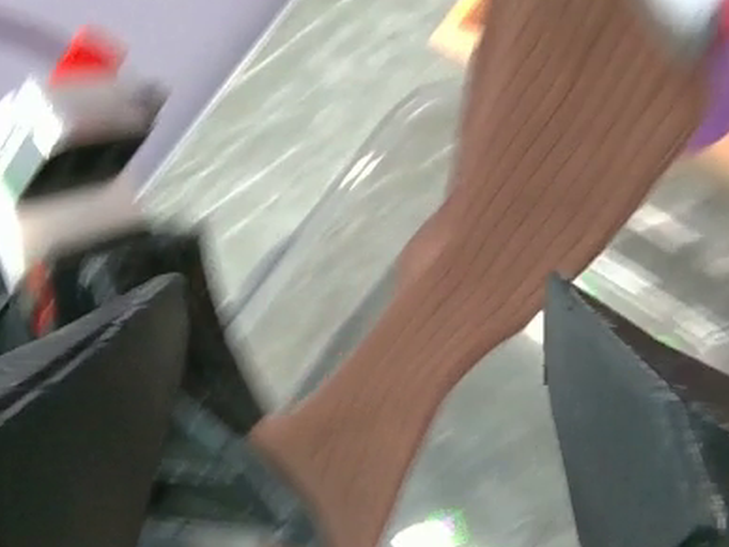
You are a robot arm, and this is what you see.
Q: gripper to the brown sock at 583,106: go left or go right?
A: right
Q: Does the TCP fall short of the brown sock at 583,106 after 0.03 metres along its heading? Return a boolean.
A: true
